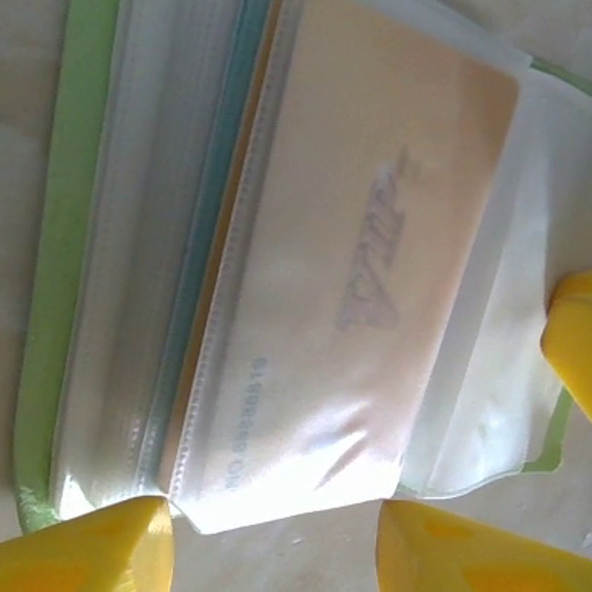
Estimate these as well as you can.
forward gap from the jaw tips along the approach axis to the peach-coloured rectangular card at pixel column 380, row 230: 34 millimetres
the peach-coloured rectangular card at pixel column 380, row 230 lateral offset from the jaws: right 19 millimetres
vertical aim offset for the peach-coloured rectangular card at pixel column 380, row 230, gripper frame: up 37 millimetres
